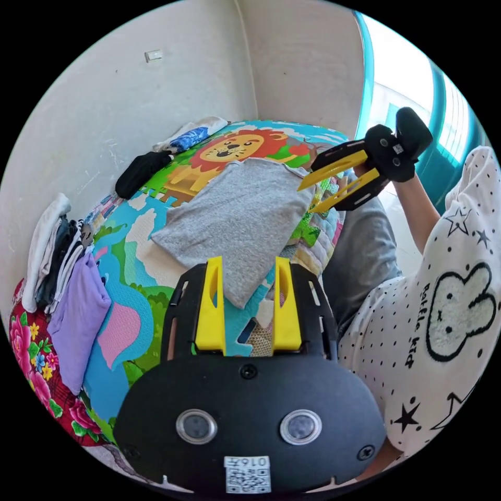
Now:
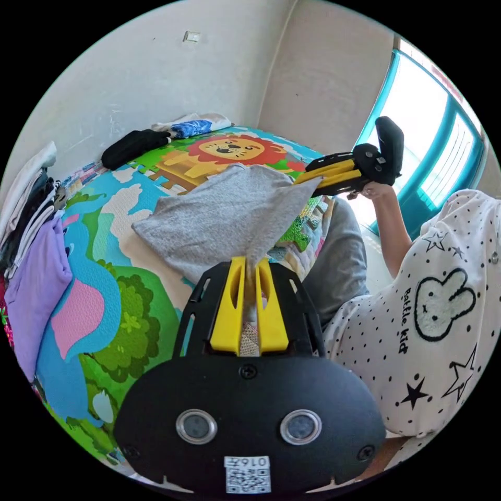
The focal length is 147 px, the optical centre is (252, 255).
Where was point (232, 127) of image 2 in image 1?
[229, 125]
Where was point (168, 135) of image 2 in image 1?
[170, 153]
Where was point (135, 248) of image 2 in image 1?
[158, 270]
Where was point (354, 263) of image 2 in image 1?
[380, 244]
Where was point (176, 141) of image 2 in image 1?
[178, 156]
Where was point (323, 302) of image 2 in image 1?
[351, 290]
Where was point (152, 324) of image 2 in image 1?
hidden
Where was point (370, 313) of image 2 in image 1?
[392, 306]
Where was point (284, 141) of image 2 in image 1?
[284, 125]
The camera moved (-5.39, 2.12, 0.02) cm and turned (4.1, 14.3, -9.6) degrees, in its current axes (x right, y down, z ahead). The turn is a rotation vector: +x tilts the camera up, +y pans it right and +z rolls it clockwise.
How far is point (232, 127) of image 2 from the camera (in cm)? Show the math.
Match in image 1: (229, 125)
Lens distortion: too large to triangulate
Estimated depth ≈ 72.2 cm
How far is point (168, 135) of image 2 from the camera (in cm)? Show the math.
Match in image 1: (170, 153)
Lens distortion: too large to triangulate
Estimated depth ≈ 46.1 cm
